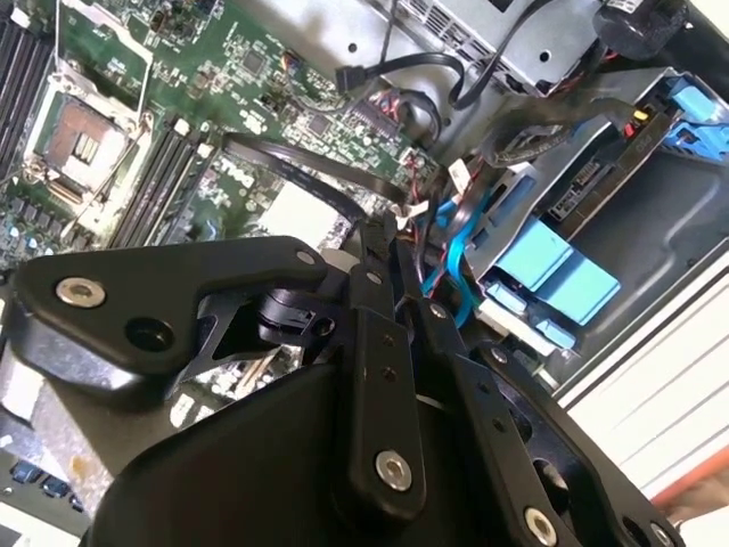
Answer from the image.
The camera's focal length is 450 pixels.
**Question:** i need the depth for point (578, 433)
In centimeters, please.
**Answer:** Its depth is about 9.7 cm.

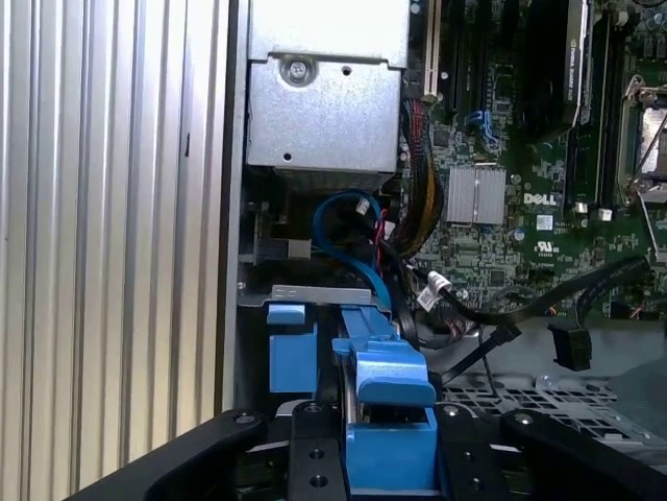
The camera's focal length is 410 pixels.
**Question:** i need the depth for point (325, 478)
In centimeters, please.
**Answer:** Its depth is about 8.1 cm.

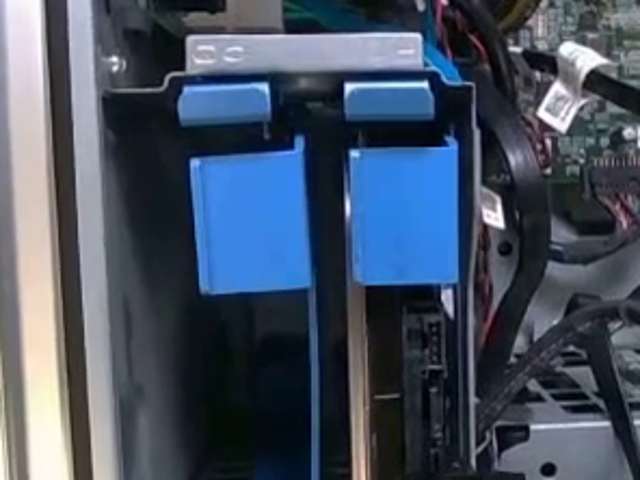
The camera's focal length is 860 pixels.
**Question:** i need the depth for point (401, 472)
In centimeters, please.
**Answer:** Its depth is about 17.3 cm.

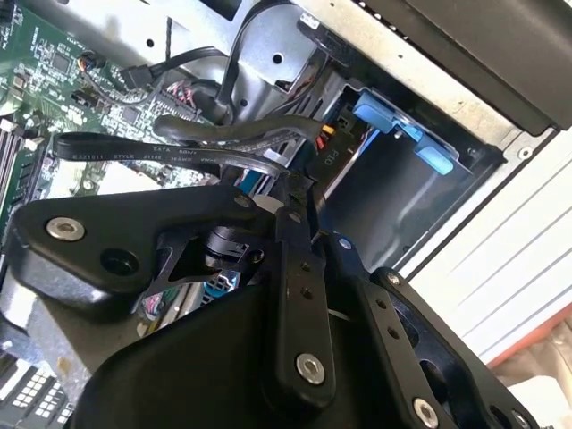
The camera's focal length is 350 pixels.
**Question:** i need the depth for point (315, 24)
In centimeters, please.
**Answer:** Its depth is about 14.1 cm.

